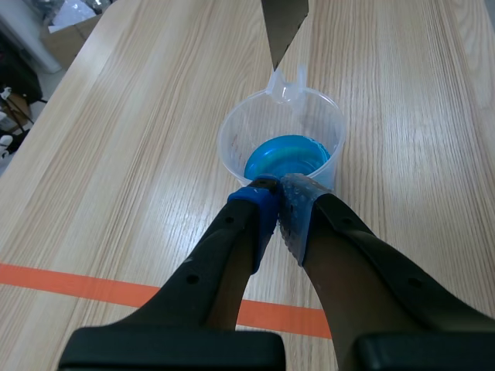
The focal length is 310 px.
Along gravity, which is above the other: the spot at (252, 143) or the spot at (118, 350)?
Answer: the spot at (118, 350)
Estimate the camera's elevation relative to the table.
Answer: roughly 25.6 centimeters
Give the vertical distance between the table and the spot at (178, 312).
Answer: roughly 19.7 centimeters
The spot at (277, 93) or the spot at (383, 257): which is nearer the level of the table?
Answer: the spot at (277, 93)
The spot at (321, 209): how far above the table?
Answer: roughly 16.6 centimeters
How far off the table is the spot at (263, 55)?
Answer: roughly 0.0 centimeters
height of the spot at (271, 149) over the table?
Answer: roughly 3.1 centimeters
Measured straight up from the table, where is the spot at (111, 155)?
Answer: roughly 0.0 centimeters
